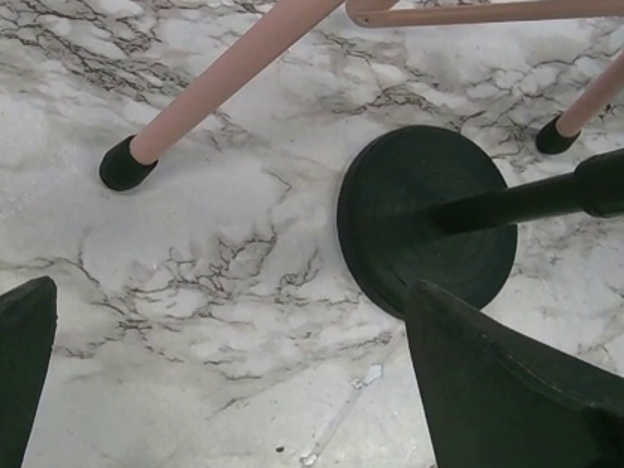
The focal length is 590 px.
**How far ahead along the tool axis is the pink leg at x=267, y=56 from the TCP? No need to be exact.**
9 cm.

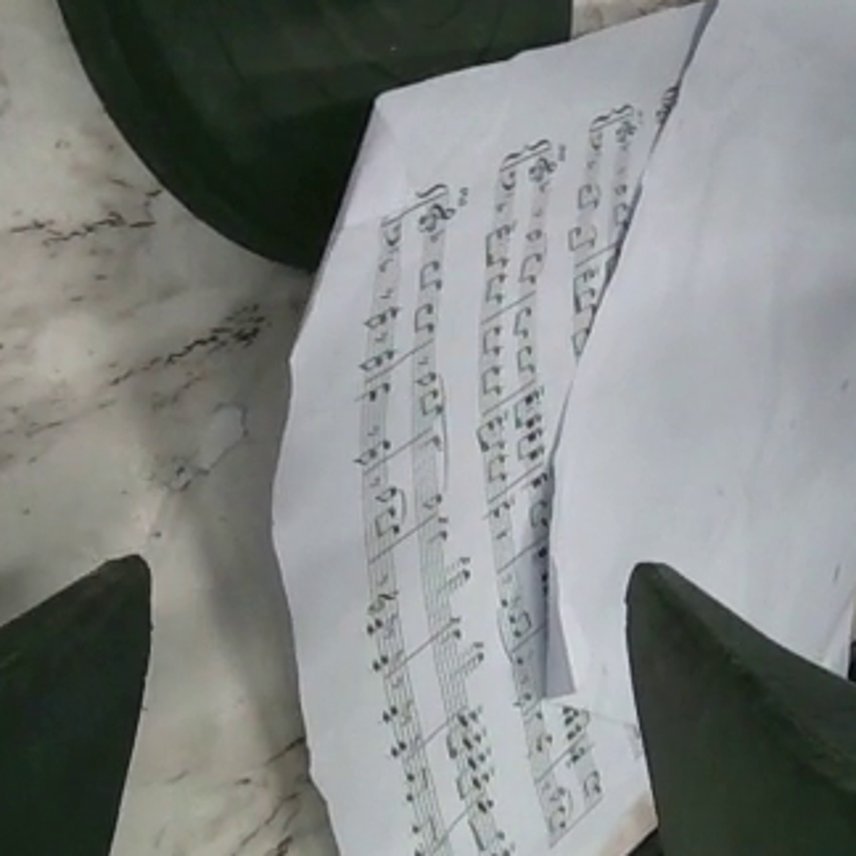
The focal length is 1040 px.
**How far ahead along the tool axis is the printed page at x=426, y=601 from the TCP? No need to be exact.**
3 cm.

